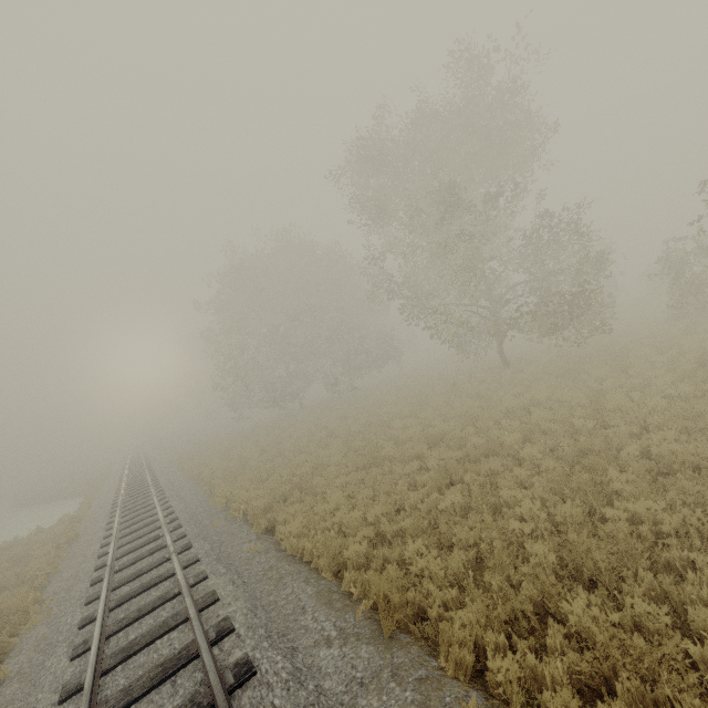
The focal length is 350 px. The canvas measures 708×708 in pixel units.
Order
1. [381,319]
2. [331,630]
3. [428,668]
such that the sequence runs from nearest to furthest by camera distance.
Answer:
1. [428,668]
2. [331,630]
3. [381,319]

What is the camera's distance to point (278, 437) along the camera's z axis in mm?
24641

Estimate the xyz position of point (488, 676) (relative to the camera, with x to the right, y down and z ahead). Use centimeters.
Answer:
(159, 380, 418)

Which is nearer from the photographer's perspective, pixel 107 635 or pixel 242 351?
pixel 107 635

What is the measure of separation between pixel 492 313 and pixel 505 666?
19.5 m

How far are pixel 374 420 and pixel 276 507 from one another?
27.6 ft

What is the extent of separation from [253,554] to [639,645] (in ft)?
24.7

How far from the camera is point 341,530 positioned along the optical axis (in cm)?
928

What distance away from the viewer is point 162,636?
20.6ft

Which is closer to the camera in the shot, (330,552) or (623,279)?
(330,552)

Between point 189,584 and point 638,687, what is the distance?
7.84 meters

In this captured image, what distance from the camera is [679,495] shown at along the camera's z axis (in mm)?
5820

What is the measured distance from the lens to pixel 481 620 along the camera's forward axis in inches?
187

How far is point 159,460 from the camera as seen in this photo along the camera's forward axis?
35.0 meters

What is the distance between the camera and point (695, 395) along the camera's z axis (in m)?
9.67

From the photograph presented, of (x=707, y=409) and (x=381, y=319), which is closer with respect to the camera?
(x=707, y=409)

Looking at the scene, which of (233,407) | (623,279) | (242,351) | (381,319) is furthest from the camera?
(623,279)

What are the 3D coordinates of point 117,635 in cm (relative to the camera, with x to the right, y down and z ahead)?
(-456, 543, 683)

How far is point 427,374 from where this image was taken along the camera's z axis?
3139 centimetres

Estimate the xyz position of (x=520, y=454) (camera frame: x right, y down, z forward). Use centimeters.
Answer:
(434, 261, 922)

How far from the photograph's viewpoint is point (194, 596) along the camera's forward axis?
7289 millimetres
